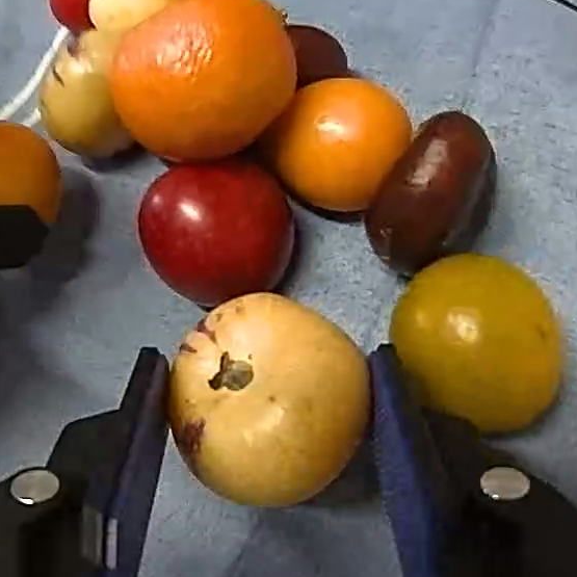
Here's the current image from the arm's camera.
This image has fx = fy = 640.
**In the camera image, which way does the gripper travel when it goes straight from the yellow-green fruit near (476, 341) over to the pale yellow fruit near (268, 400): left or right?**
left

**Scanning the image column by column from right to left, which do you reach first, the yellow-green fruit near (476, 341) or the pale yellow fruit near (268, 400)?**
the yellow-green fruit

